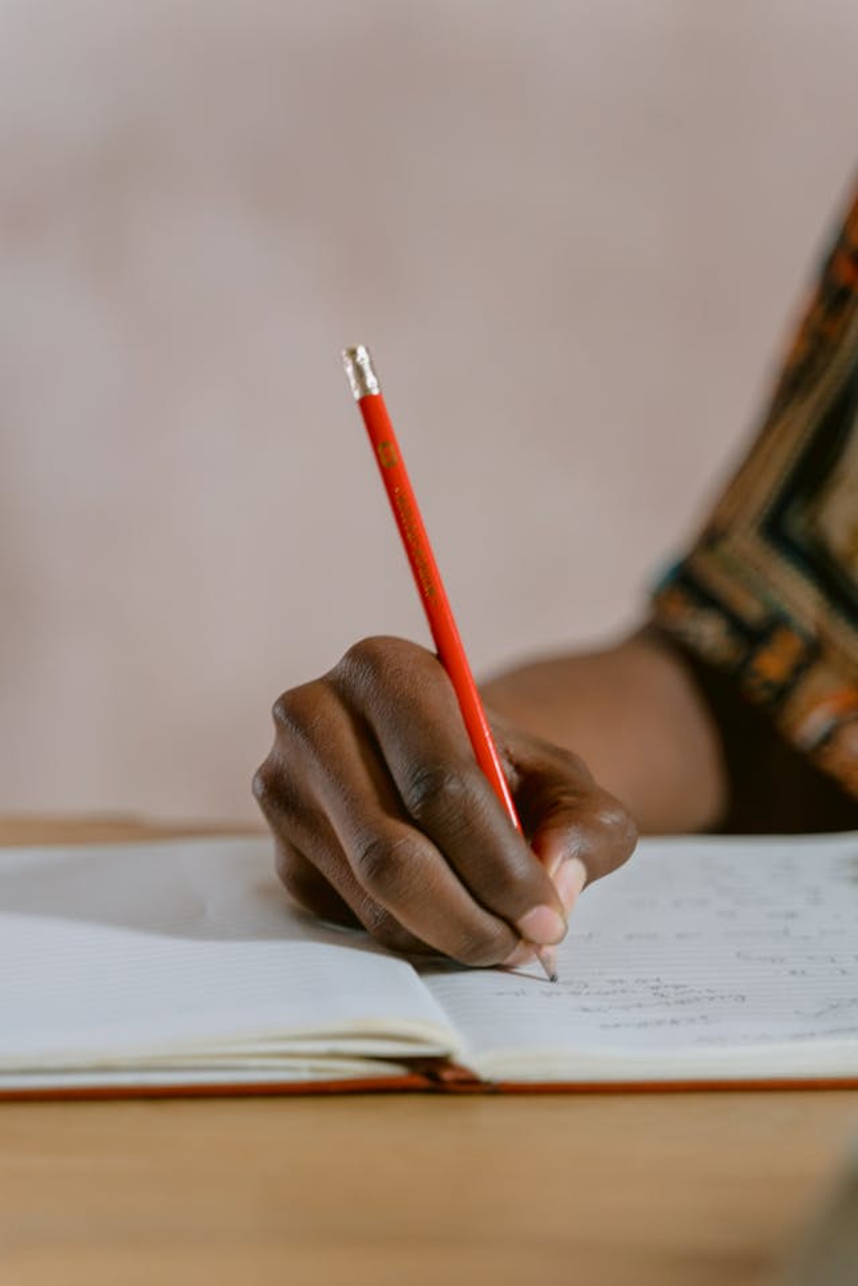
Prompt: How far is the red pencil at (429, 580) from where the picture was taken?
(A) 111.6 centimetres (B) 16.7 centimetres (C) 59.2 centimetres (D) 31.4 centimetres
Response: C

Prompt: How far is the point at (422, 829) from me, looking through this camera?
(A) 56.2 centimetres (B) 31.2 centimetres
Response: A

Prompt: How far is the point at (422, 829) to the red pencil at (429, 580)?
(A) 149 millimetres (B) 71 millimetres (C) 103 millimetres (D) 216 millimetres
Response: B

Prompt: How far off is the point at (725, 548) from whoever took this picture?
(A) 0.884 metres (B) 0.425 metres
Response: A

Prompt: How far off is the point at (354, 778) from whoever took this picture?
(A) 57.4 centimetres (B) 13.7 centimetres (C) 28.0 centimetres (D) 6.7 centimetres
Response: A

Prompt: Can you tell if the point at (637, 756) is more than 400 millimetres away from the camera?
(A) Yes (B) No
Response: A

